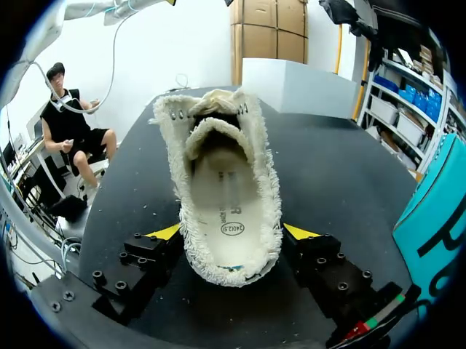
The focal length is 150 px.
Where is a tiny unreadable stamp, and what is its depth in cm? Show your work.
Pixel: (233, 227)
Opposite edges: (220, 229), (244, 229)
Apparent size = 244 - 220 = 24 px
True size ≈ 1.7 cm
Depth = focal length * true size / apparent size = 150 * 1.7 / 24 = 10.6 cm
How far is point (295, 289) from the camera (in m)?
0.089
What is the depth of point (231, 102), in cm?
13.5
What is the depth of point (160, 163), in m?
0.204
